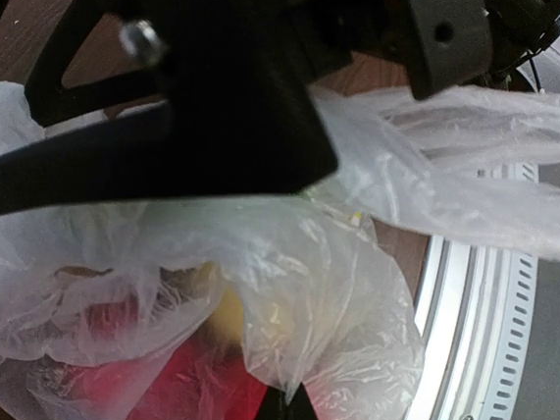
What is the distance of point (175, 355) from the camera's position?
6.95 inches

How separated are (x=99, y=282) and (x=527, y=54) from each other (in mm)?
464

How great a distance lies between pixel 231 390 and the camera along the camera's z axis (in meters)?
0.170

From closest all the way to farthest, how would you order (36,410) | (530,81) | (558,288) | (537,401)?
(36,410) < (537,401) < (558,288) < (530,81)

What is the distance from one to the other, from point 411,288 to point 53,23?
1.561 feet

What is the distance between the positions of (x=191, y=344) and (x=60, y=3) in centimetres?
44.2

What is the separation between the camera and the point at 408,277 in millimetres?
231

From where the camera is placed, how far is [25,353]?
0.523 ft

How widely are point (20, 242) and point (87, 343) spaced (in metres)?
0.083

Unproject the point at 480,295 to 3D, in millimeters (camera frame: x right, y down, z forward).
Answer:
(165, 69, 232)

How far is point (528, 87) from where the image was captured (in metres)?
0.345

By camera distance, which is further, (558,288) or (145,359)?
(558,288)

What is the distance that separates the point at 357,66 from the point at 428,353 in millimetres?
267

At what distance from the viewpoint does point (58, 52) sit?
0.086 m

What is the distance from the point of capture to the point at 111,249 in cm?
18.0

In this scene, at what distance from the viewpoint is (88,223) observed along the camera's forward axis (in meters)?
0.181

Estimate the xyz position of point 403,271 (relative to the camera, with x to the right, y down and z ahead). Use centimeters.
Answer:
(9.2, 4.5, 23.2)

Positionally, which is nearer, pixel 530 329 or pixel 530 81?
pixel 530 329

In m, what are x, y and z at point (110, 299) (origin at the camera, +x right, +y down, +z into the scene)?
(-0.103, 0.053, 0.177)

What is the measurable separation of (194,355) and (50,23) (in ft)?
1.341

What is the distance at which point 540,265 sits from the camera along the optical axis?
0.250 m

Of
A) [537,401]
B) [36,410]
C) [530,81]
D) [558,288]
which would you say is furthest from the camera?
[530,81]

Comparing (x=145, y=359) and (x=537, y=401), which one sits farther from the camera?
(x=537, y=401)
